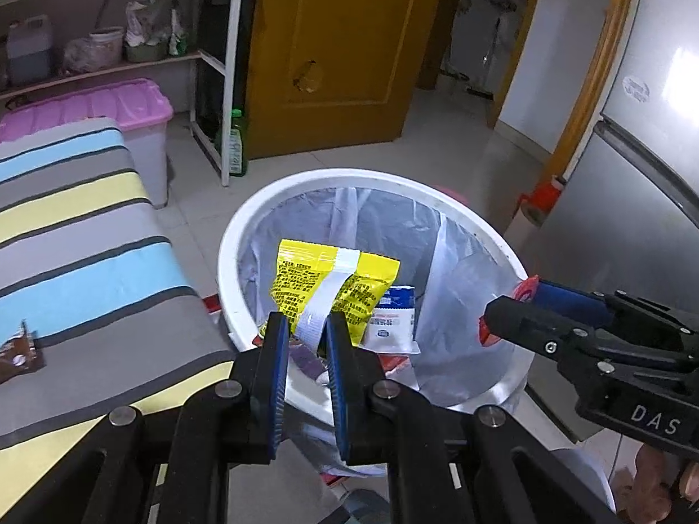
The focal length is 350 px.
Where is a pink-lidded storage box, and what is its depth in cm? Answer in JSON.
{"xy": [136, 105], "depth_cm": 82.3}
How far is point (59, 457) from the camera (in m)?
0.107
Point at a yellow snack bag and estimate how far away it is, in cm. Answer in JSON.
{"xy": [317, 278], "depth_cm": 13.4}
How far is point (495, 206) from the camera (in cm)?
138.2
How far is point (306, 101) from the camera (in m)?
1.233
